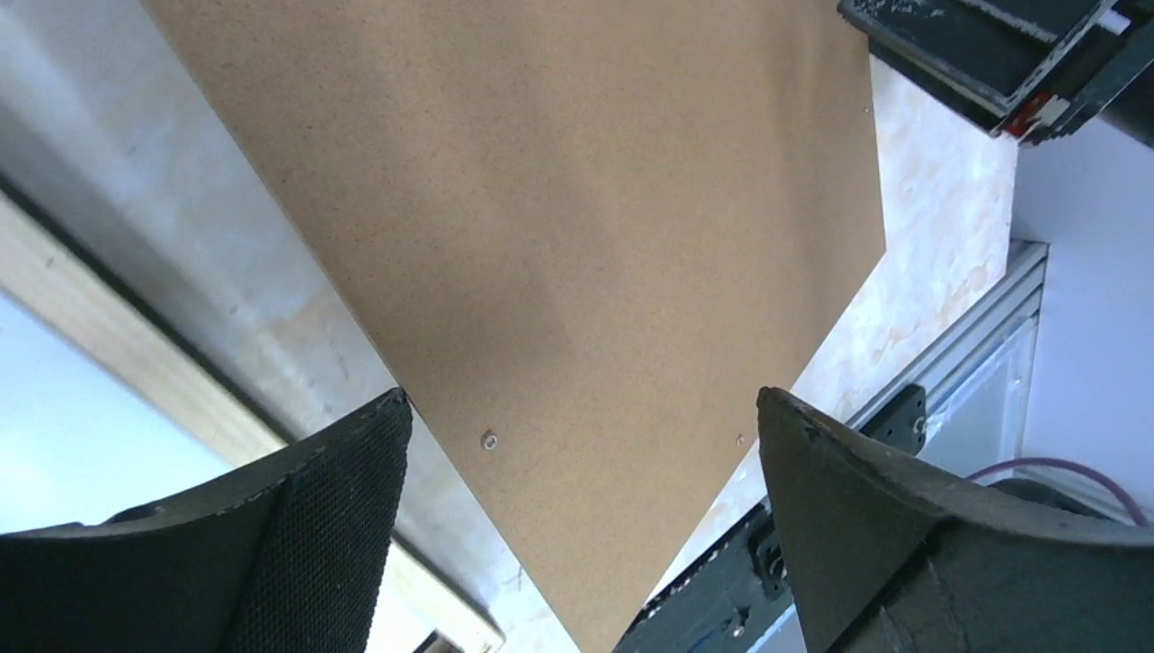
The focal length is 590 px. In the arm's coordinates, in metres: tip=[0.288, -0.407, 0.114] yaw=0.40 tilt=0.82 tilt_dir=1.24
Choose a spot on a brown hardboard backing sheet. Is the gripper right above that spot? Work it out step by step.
Brown hardboard backing sheet: at (570, 176)
Spot straight below the gripper: (506, 356)
Offset right in the picture ≈ 0.031 m
Offset up in the picture ≈ 0.053 m
Picture right, in the arm's axes = (cos(yaw), sin(yaw)) = (cos(0.40), sin(0.40)) = (0.921, 0.389)
Picture up, in the arm's axes = (-sin(yaw), cos(yaw)) = (-0.389, 0.921)
Move = offset right × picture right + offset up × picture up = 0.031 × (0.921, 0.389) + 0.053 × (-0.389, 0.921) = (0.008, 0.061) m
Target = tip + move = (0.288, -0.407) + (0.008, 0.061) = (0.296, -0.346) m
Distance to move = √(0.008² + 0.061²) = 0.062 m
Lined up (within 0.02 m)? 0.062 ≥ 0.02, so no
